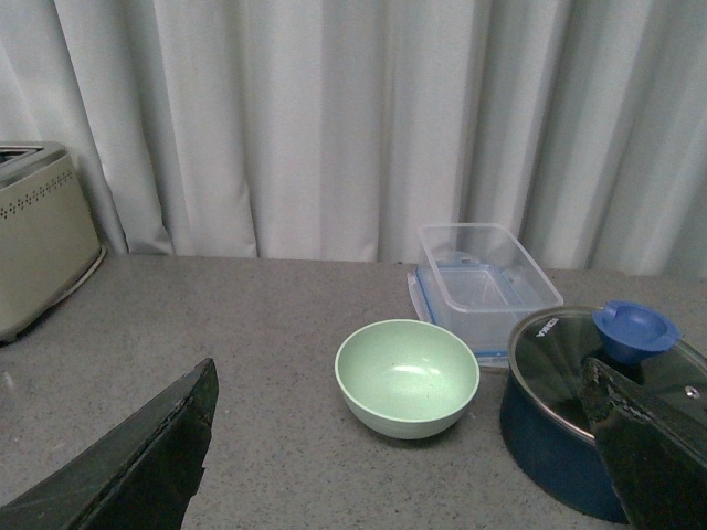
The along-axis distance from the fingertips to the green bowl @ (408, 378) works out to 275 mm.
In its own frame, the gripper should go toward the green bowl by 49 mm right and 267 mm down.
